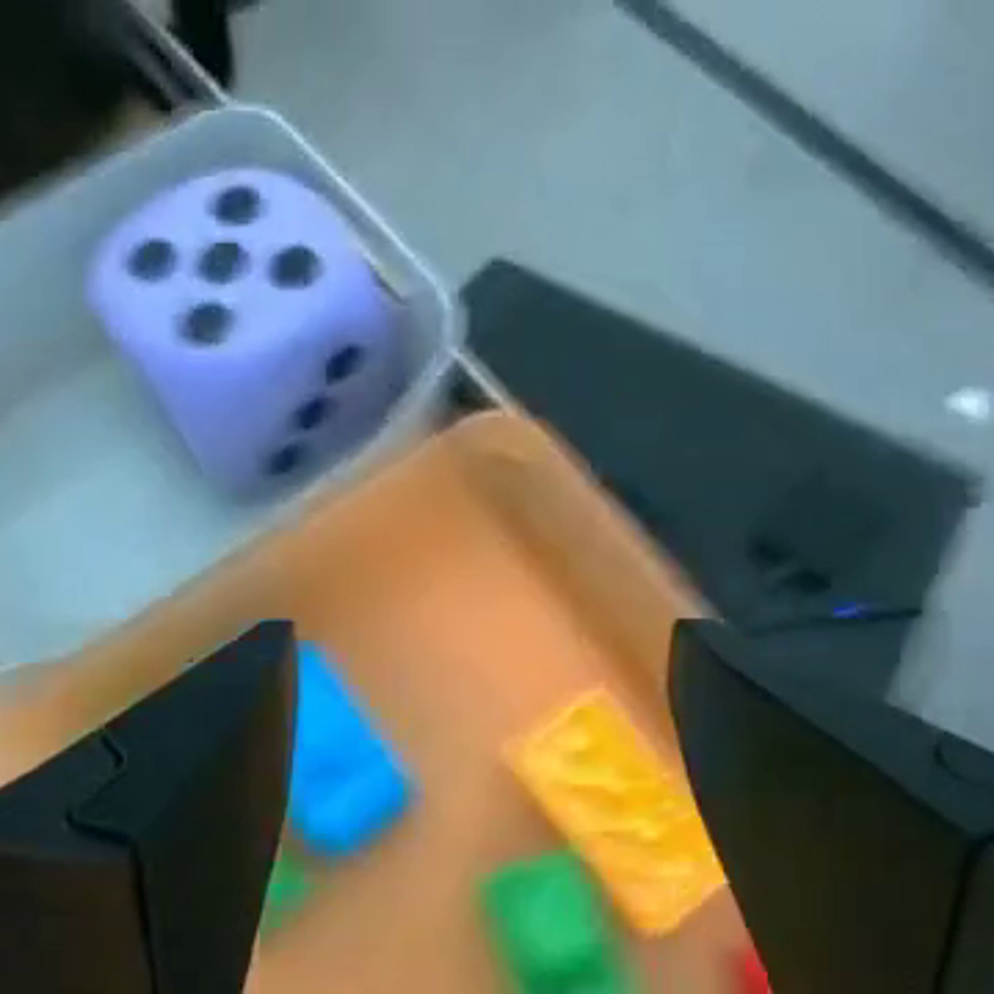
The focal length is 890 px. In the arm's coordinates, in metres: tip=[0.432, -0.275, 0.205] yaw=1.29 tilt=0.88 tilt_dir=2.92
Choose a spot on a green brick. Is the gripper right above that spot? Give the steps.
Green brick: pixel (542, 901)
Spot straight below the gripper: (470, 870)
Error right in the image ≈ 0.020 m
Error up in the image ≈ -0.011 m
Image right, in the arm's axes = (cos(yaw), sin(yaw)) = (cos(1.29), sin(1.29)) = (0.277, 0.961)
Image up, in the arm's axes = (-sin(yaw), cos(yaw)) = (-0.961, 0.277)
Move = error right × image right + error up × image up = 0.020 × (0.277, 0.961) + (-0.011) × (-0.961, 0.277) = (0.016, 0.016) m
Target = tip + move = (0.432, -0.275) + (0.016, 0.016) = (0.448, -0.259) m
Length of the move = √(0.016² + 0.016²) = 0.023 m
Lined up (within 0.02 m)? 0.023 ≥ 0.02, so no
